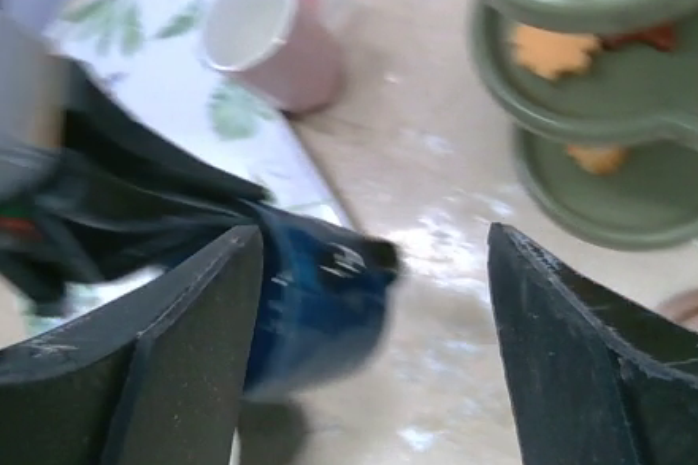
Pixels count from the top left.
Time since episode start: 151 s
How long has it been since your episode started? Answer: It has been 151 seconds since the episode started.
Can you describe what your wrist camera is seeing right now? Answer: I'm looking down at a pale, shiny surface with a pink cup on a white, leaf-patterned mat at the upper left. At the upper right is a green tiered stand holding a few brown or orange pieces that look like biscuits. Two dark gripper fingers reach in from the bottom, and a dark blue object with black parts beside it is at the left.
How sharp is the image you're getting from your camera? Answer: It's quite blurry, especially around the dark object on the left.
How far must the arm move sideways so the gripper is aligned with the point near (x=318, y=299) in cm? Number only. Use signs: + is left. Answer: 2.3
How far must you still advance to be level with the point near (x=318, y=299) in cm? Number only. Answer: 4.1
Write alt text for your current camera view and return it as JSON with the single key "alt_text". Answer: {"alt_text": "Blurry view between two dark gripper fingers of a pale tabletop with a pink cup, a leaf-patterned mat, a dark blue object and a green tiered stand."}
